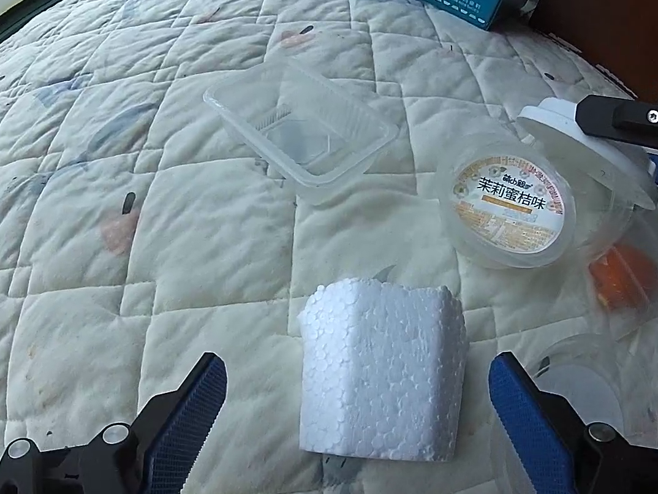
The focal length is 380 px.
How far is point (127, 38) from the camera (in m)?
0.227
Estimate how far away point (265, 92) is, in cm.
21.1
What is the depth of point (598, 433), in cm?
6.6
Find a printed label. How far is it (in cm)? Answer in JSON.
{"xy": [506, 200], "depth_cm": 16.9}
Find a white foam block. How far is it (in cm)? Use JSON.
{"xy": [384, 349], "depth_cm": 12.5}
